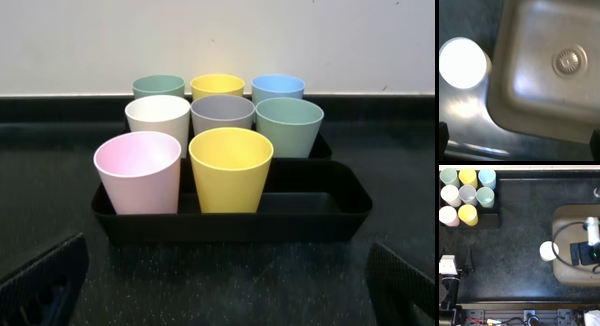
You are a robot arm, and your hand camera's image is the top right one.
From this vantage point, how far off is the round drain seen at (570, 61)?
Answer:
31 cm
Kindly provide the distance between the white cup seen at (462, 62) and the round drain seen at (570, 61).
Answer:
21 cm
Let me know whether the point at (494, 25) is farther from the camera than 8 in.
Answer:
yes
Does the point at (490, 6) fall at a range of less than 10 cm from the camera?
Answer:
no
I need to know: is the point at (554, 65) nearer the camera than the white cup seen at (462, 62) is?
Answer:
no
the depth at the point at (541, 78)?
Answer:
31 cm
